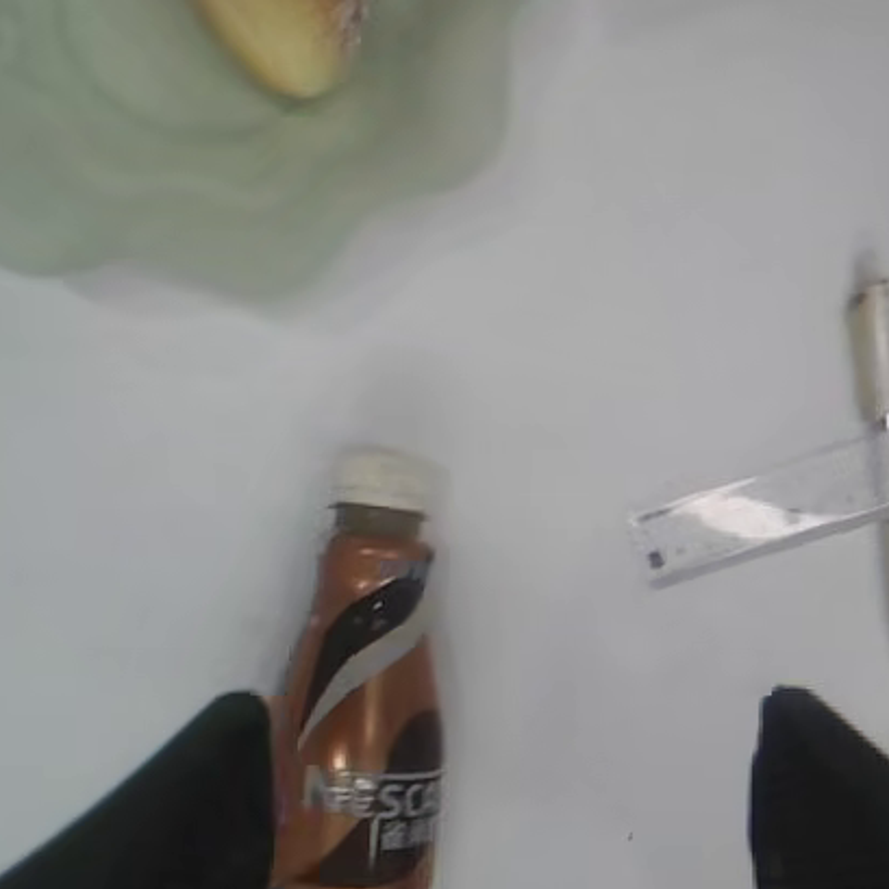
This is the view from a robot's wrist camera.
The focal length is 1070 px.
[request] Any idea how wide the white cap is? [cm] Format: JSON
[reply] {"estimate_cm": 2}
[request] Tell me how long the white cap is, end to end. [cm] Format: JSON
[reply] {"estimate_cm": 3}
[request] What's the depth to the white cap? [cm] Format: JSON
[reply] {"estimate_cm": 33}
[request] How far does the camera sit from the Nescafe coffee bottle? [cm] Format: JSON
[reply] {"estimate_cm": 31}
